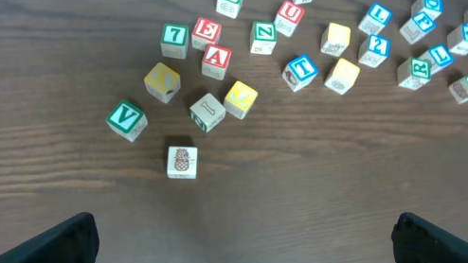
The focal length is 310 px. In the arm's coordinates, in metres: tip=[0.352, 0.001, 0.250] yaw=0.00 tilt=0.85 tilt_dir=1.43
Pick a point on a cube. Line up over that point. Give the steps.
Cube: pixel (207, 111)
Where the gripper would land: (203, 240)
Offset right in the picture: about -0.004 m
Offset up in the picture: about 0.138 m
Picture right, in the arm's axes = (cos(yaw), sin(yaw)) = (cos(0.00), sin(0.00)) = (1.000, 0.000)
Picture up, in the arm's axes = (-sin(yaw), cos(yaw)) = (0.000, 1.000)
Move = offset right * picture right + offset up * picture up = -0.004 * (1.000, 0.000) + 0.138 * (0.000, 1.000) = (-0.004, 0.138) m
New position = tip + move = (0.352, 0.001) + (-0.004, 0.138) = (0.348, 0.139) m
Length of the move = sqrt((-0.004)^2 + 0.138^2) = 0.138 m
Lined up before the move (within 0.02 m)? 0.138 >= 0.02, so no
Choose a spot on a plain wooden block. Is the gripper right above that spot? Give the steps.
Plain wooden block: pixel (336, 35)
Where the gripper would land: (203, 240)
Offset right in the picture: about 0.163 m
Offset up in the picture: about 0.261 m
Picture right, in the arm's axes = (cos(yaw), sin(yaw)) = (cos(0.00), sin(0.00)) = (1.000, 0.000)
Picture up, in the arm's axes = (-sin(yaw), cos(yaw)) = (0.000, 1.000)
Move = offset right * picture right + offset up * picture up = 0.163 * (1.000, 0.000) + 0.261 * (0.000, 1.000) = (0.163, 0.261) m
New position = tip + move = (0.352, 0.001) + (0.163, 0.261) = (0.515, 0.262) m
Length of the move = sqrt(0.163^2 + 0.261^2) = 0.308 m
Lined up (within 0.02 m)? 0.308 >= 0.02, so no
